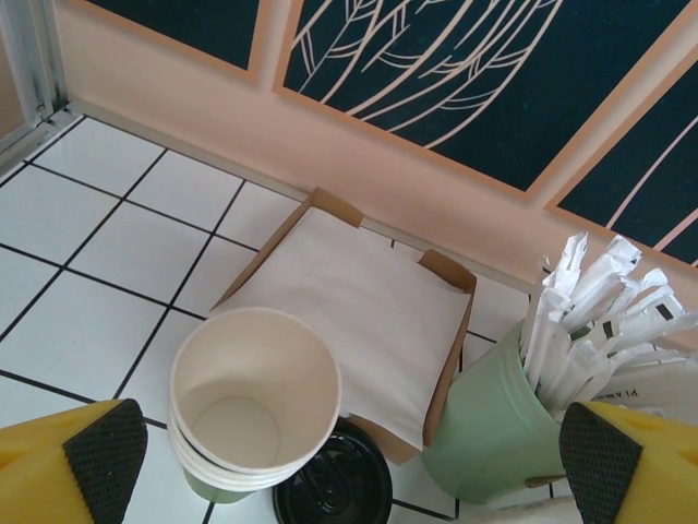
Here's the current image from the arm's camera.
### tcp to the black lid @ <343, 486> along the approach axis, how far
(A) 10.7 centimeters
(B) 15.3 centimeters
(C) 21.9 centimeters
B

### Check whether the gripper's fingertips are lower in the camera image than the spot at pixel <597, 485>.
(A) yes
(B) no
B

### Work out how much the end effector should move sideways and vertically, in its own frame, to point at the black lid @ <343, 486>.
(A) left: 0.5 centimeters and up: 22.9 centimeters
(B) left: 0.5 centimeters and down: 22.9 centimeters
B

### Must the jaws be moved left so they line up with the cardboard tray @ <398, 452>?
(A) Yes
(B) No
B

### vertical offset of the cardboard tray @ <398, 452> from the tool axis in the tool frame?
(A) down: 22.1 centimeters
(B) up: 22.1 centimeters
A

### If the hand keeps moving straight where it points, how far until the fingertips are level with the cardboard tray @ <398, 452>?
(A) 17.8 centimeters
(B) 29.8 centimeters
A

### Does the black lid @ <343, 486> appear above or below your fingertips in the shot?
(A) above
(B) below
B

